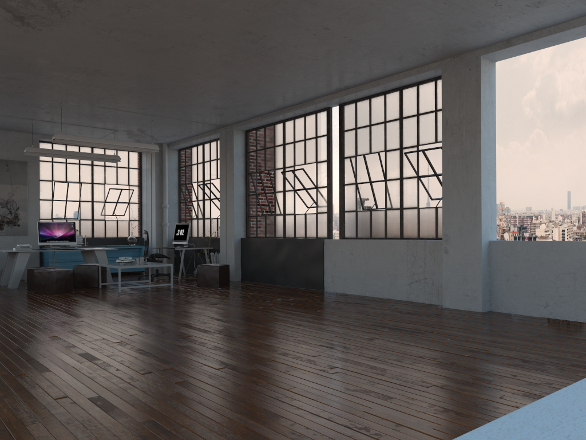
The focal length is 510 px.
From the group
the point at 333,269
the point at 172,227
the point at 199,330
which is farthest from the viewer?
the point at 172,227

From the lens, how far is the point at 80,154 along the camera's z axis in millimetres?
10498

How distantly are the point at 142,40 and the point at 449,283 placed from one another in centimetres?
484

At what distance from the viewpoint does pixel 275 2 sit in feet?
16.4

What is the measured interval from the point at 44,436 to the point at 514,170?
35759 millimetres

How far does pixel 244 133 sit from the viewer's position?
1072 centimetres

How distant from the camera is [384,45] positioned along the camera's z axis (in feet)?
20.2

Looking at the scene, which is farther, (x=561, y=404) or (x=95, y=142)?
(x=95, y=142)

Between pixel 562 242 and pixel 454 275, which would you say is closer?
pixel 562 242

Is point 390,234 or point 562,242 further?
point 390,234

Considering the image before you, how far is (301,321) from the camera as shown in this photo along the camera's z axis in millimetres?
5692

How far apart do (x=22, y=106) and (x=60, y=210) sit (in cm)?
363

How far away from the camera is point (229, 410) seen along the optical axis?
2.83m

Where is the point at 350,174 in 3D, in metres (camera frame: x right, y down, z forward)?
(0.96, -0.99, 8.43)

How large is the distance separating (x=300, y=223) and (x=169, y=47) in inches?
164

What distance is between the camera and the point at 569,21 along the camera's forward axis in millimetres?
5472

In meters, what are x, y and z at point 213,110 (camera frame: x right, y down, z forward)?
(-1.46, -2.28, 9.38)

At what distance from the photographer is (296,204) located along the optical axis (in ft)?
141

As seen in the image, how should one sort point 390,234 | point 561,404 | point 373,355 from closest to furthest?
point 561,404 < point 373,355 < point 390,234

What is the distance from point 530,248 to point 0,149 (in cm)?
1058

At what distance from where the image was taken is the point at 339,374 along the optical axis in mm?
3560

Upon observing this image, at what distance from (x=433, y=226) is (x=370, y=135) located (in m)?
1.86

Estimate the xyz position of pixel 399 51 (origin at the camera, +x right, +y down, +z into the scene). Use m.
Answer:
(1.33, -2.29, 6.37)
